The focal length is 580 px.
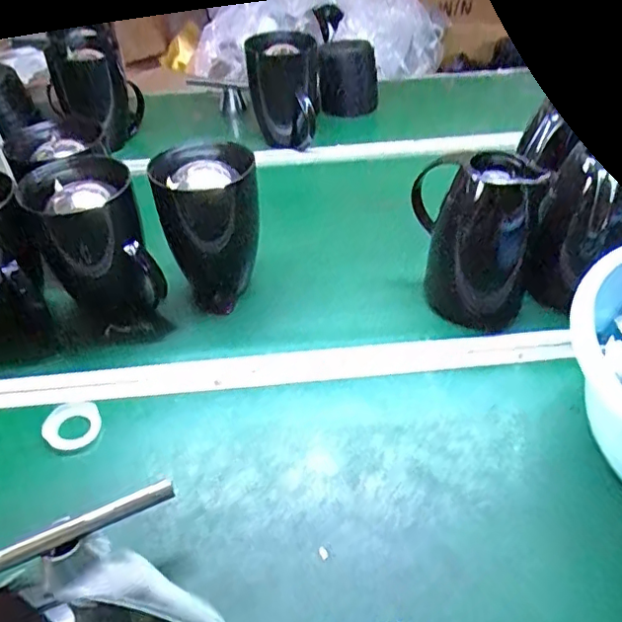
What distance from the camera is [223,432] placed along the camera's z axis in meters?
0.628

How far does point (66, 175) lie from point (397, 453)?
0.518 m

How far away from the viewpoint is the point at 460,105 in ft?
4.593

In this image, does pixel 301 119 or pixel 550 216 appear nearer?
pixel 550 216

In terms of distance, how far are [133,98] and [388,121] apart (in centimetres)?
56.7

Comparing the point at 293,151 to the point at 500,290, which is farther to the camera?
the point at 293,151

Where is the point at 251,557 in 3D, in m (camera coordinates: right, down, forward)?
(-0.054, 0.225, 0.529)

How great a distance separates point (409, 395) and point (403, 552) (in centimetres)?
18.7

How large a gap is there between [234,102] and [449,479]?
97.0cm

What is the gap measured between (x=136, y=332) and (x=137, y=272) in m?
0.082

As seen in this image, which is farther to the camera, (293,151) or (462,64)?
(462,64)

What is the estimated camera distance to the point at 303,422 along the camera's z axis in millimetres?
644

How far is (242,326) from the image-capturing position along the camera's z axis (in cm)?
76.0

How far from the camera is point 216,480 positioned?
58.8 centimetres

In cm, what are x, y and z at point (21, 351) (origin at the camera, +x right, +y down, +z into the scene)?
(-44.2, 6.2, 88.5)

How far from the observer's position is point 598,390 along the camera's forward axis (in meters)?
0.523

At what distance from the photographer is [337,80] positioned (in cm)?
118.7

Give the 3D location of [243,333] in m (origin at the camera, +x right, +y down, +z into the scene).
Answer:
(-0.088, 0.029, 0.757)

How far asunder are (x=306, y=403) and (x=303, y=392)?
0.059ft

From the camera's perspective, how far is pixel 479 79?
54.28 inches

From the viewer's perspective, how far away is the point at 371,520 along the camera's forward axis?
1.824 ft

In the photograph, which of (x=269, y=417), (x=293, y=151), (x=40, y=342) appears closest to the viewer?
(x=269, y=417)

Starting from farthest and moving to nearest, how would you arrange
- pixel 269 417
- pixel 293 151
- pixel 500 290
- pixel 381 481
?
pixel 293 151 → pixel 500 290 → pixel 269 417 → pixel 381 481
